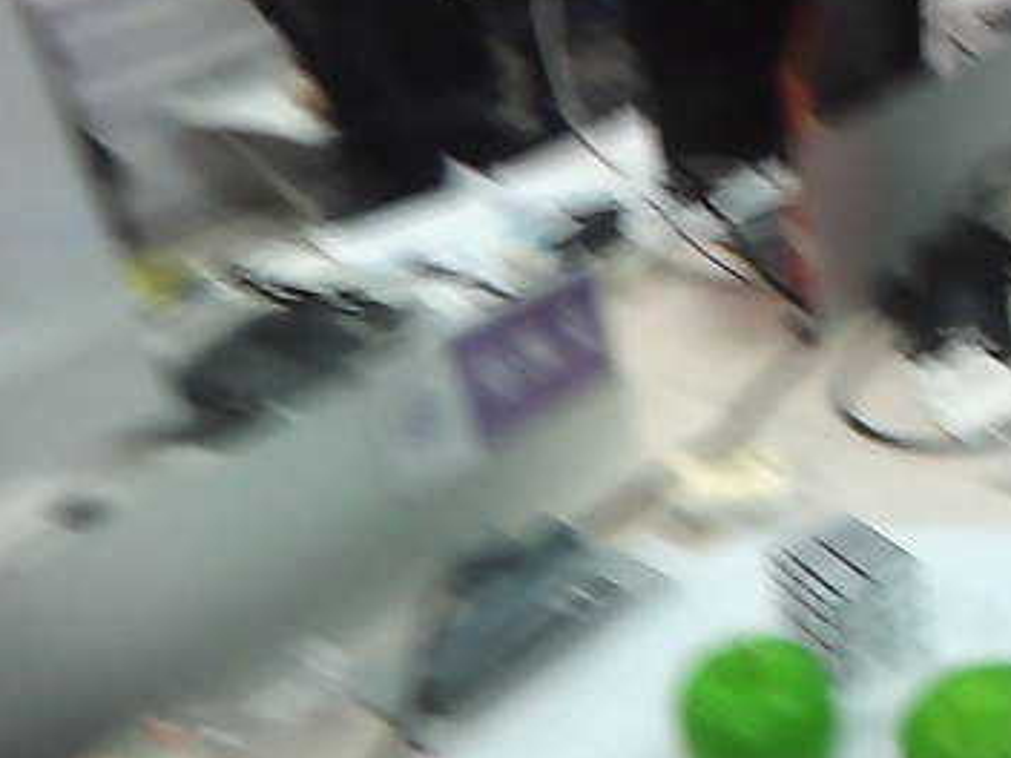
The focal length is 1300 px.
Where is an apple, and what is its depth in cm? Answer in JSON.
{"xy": [762, 696], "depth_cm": 59.2}
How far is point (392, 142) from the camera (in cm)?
213.8
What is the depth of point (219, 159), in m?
3.726
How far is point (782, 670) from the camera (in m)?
0.605
